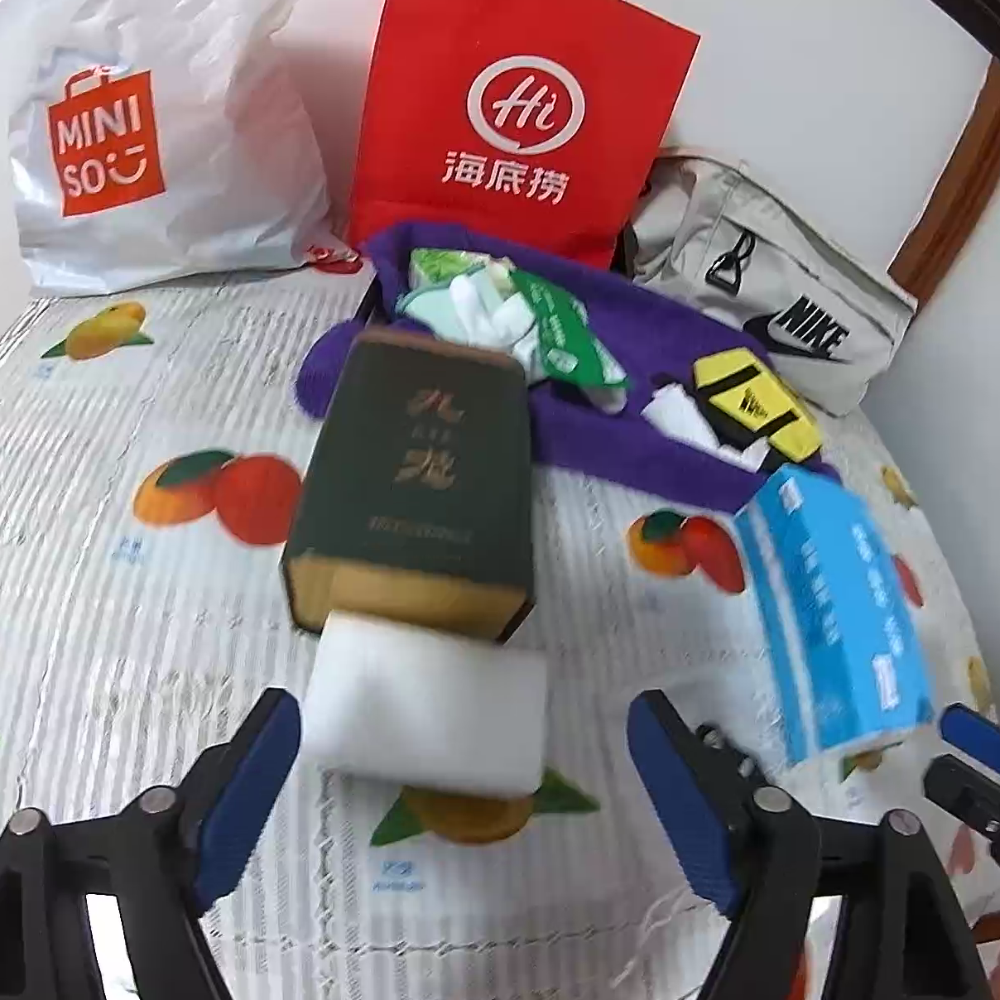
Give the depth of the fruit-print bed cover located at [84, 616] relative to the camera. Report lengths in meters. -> 0.169 meters
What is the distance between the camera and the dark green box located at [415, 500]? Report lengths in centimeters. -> 15.9 centimeters
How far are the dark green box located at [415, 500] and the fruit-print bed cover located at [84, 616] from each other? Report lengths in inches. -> 5.9 inches
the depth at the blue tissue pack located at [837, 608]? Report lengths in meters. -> 0.198 meters
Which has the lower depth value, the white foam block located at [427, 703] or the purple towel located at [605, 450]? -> the white foam block
